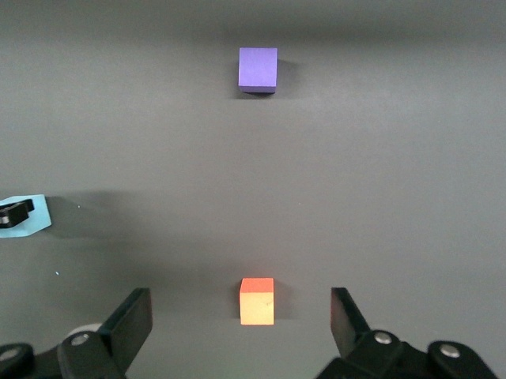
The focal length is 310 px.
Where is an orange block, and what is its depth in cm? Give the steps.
Location: (258, 300)
Opposite edges: (256, 278), (256, 325)
Span in the image = 325 - 278 = 47 px
True span: about 8.4 cm
Distance from the camera = focal length * true span / span in the image = 310 * 8.4 / 47 = 55.4 cm
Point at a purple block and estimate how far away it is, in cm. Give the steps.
Location: (259, 69)
Opposite edges: (257, 93), (258, 47)
Span in the image = sqrt((258 - 257)^2 + (93 - 47)^2) = 46 px
True span: about 7.3 cm
Distance from the camera = focal length * true span / span in the image = 310 * 7.3 / 46 = 49.2 cm
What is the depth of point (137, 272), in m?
0.61
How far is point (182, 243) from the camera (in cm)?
59.9
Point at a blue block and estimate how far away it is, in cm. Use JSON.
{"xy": [30, 220], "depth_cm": 54.7}
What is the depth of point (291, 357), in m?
0.62
